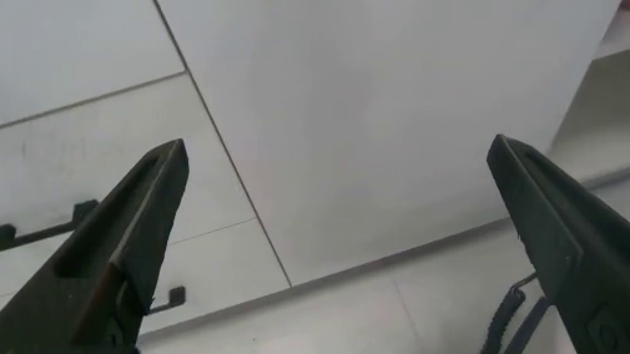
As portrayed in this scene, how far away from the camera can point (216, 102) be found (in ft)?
1.033

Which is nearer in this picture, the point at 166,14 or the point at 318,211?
the point at 166,14

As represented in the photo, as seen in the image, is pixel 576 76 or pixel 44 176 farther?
pixel 576 76

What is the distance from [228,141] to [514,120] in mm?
323

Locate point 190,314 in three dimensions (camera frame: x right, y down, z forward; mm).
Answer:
(-191, 210, 624)

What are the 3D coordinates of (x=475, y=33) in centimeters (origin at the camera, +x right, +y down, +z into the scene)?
(13.3, -12.0, 33.9)

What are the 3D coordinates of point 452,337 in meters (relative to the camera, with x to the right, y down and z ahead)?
(0.223, 0.261, 0.674)

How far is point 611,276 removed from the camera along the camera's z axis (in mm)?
79

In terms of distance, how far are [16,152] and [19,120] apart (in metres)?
0.034

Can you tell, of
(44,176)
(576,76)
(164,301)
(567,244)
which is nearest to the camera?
(567,244)

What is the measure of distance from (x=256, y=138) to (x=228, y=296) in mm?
334

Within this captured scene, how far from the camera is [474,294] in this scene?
0.707m

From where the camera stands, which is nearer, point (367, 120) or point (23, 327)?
point (23, 327)

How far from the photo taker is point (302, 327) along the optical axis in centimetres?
70.8

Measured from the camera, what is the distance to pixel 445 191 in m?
0.549

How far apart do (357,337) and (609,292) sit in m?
0.657

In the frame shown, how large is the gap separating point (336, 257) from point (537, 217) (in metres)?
0.513

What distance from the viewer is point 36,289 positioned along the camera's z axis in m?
0.074

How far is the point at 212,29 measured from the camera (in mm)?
266

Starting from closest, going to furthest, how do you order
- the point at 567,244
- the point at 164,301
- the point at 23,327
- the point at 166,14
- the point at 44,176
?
the point at 23,327
the point at 567,244
the point at 166,14
the point at 44,176
the point at 164,301

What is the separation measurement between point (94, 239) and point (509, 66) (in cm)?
39.6

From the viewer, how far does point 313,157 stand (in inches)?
15.95

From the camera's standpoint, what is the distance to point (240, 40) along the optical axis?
0.914ft
